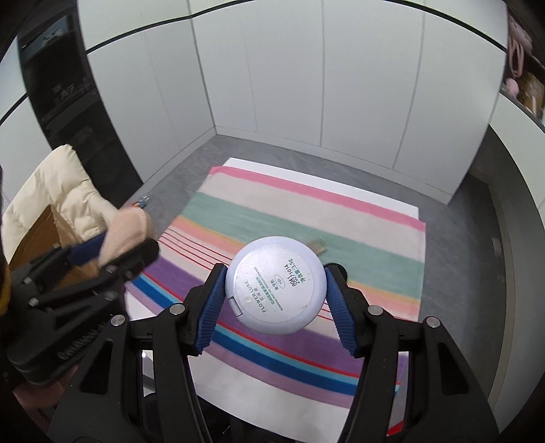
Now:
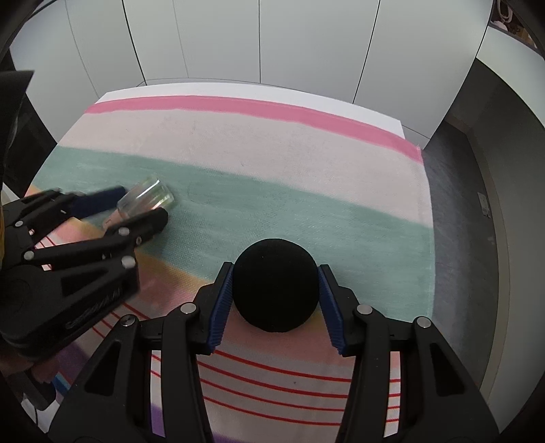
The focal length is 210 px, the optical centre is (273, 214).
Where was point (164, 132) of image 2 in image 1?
[304, 210]
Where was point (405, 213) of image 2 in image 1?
[410, 255]
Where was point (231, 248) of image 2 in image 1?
[348, 266]
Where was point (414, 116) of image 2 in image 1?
[439, 178]
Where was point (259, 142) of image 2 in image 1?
[353, 223]
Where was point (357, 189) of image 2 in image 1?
[392, 246]
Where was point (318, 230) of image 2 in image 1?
[377, 261]
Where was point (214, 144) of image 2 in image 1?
[334, 222]
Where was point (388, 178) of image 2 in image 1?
[405, 241]
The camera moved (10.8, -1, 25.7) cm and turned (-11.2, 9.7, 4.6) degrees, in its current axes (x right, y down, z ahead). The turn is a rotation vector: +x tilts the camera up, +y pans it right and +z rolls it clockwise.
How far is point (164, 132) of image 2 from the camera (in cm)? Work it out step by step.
Same point in image 1: (304, 210)
Lens distortion: too large to triangulate
Depth ≈ 19.9 cm
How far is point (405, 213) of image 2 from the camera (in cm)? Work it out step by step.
Same point in image 1: (410, 255)
Lens distortion: too large to triangulate
Depth ≈ 15.7 cm
